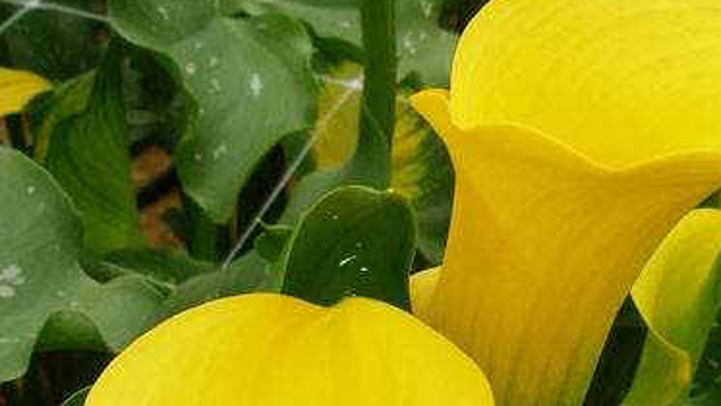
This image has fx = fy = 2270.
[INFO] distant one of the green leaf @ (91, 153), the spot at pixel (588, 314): green leaf @ (91, 153)
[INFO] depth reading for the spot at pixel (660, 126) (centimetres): 43.1
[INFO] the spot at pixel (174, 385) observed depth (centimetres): 41.5
